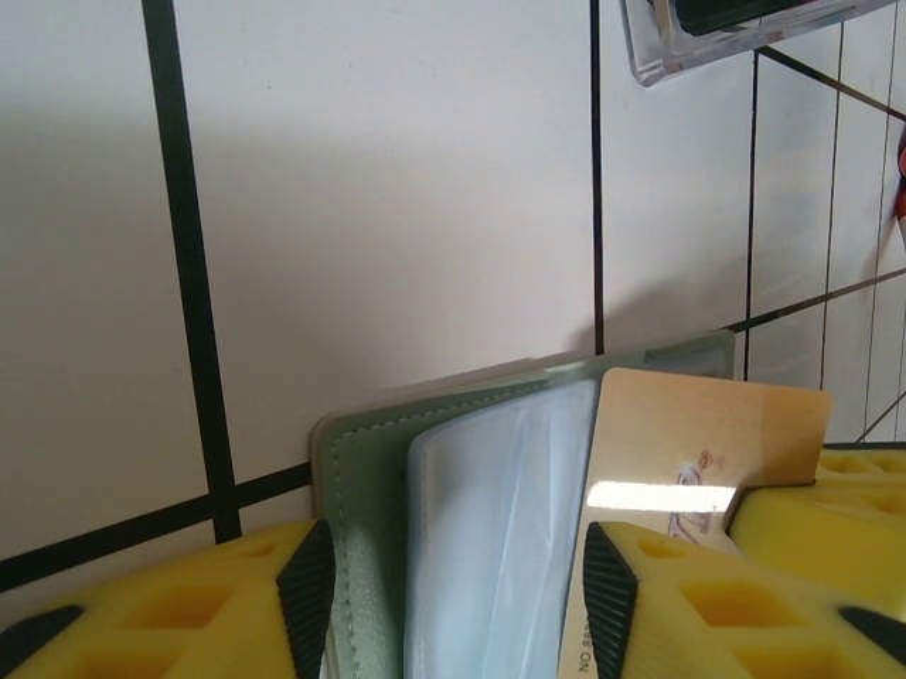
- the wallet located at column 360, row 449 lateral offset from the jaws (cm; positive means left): 1.7
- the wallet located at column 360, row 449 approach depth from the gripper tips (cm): 1.1
